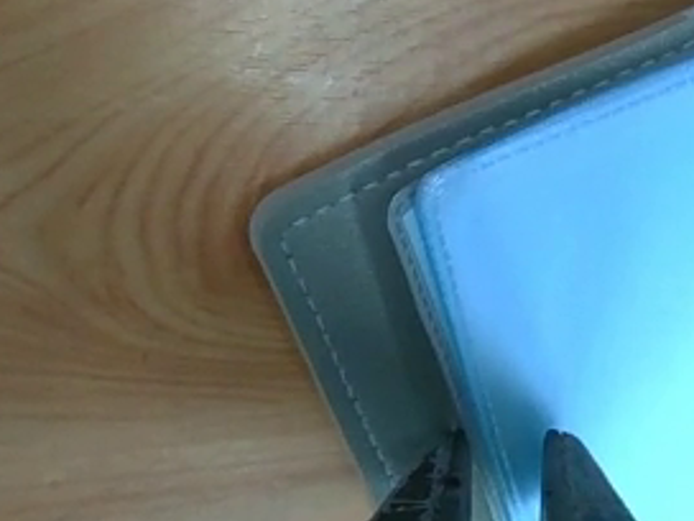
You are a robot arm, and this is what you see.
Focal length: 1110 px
true distance point column 422, row 24 to the card holder at column 664, row 287: 5 centimeters
point column 136, row 19/point column 24, row 517 farther from lens: point column 24, row 517
direct distance point column 136, row 19–point column 182, row 113: 1 centimeter
spatial distance point column 182, row 338 to point column 24, row 517: 3 centimeters
distance camera to the card holder at column 664, row 287: 14 centimeters
depth reading for point column 236, row 256: 13 centimeters
